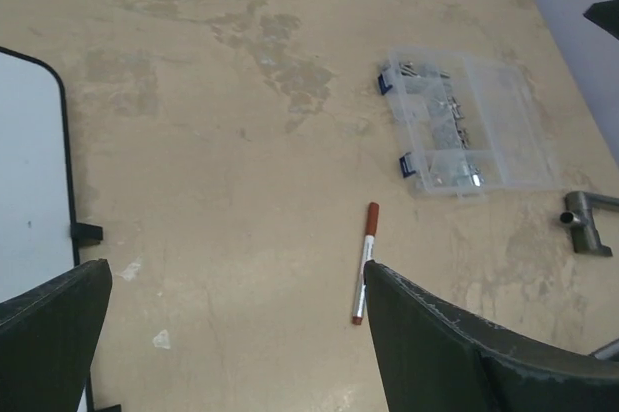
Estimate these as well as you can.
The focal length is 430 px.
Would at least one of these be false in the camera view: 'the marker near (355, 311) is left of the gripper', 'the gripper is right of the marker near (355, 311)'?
yes
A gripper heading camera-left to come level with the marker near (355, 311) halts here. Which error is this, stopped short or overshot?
overshot
